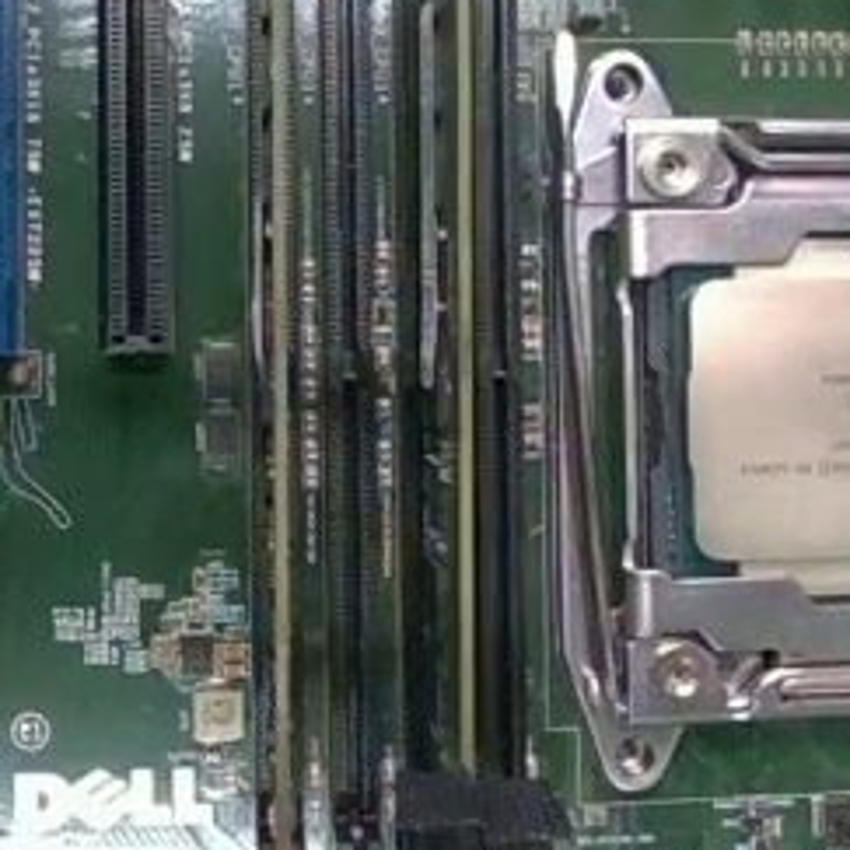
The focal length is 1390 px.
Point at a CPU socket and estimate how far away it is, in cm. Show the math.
Location: (823, 487)
Endpoints: (815, 120), (831, 715)
Span in the image = √((831 − 815)² + (715 − 120)²) = 595 px
Physical span ≈ 8.3 cm
Depth = focal length × physical span ÷ span in the image = 1390 × 8.3 ÷ 595 = 19.4 cm
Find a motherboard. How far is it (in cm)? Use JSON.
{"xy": [201, 145], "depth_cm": 19.0}
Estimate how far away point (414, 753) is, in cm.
18.7
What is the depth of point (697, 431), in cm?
18.9
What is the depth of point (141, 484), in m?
0.189
